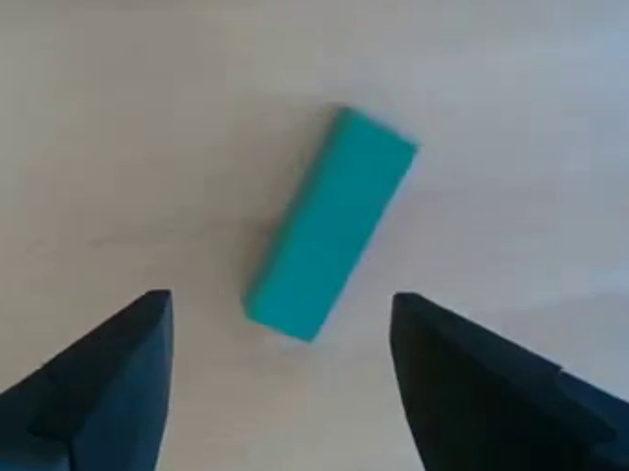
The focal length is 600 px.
Q1. What is the true 3D distance from pixel 577,169 to pixel 598,245?
(A) 44 mm
(B) 64 mm
(C) 30 mm
A1. (C)

Q2. In this photo, does pixel 182,45 lie less than 400 mm from the point the shot was taken from?
(A) Yes
(B) No
A2. (A)

Q3. Estimate the distance that separates pixel 462,203 and pixel 182,45.
(A) 71 mm
(B) 107 mm
A3. (B)

Q4. Need depth of pixel 195,421 from the camera.
(A) 212 mm
(B) 342 mm
A4. (A)

